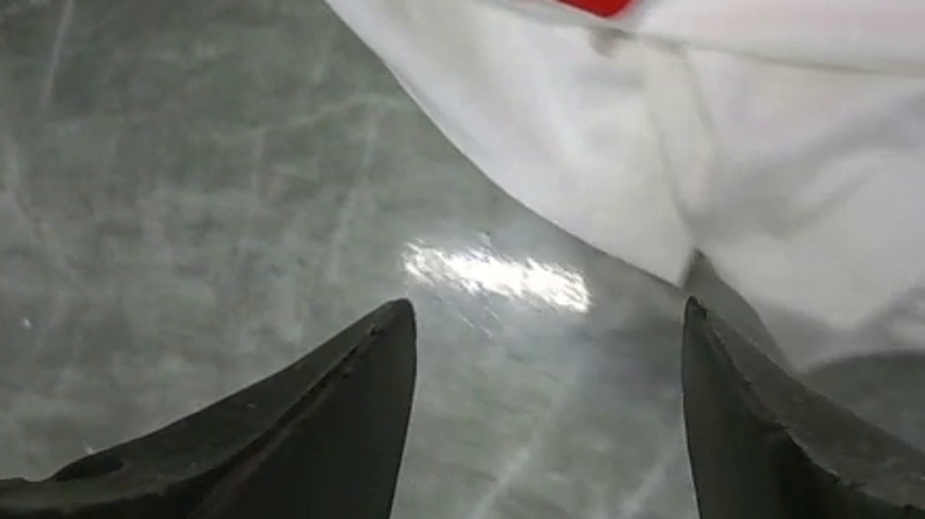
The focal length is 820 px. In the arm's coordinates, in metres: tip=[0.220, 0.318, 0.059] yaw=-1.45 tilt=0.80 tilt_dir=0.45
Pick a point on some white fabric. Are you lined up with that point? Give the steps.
White fabric: pixel (921, 103)
Going straight down, the gripper lands at: (618, 277)
Gap right in the image ≈ 0.063 m
Gap up in the image ≈ 0.041 m
Image right, in the arm's axes = (cos(yaw), sin(yaw)) = (cos(-1.45), sin(-1.45)) = (0.121, -0.993)
Image up, in the arm's axes = (-sin(yaw), cos(yaw)) = (0.993, 0.121)
Move = gap right · image right + gap up · image up = 0.063 · (0.121, -0.993) + 0.041 · (0.993, 0.121) = (0.048, -0.058) m
New position = tip + move = (0.220, 0.318) + (0.048, -0.058) = (0.268, 0.260) m
Distance to move = √(0.048² + (-0.058)²) = 0.075 m
Lined up (within 0.02 m)? 0.075 ≥ 0.02, so no
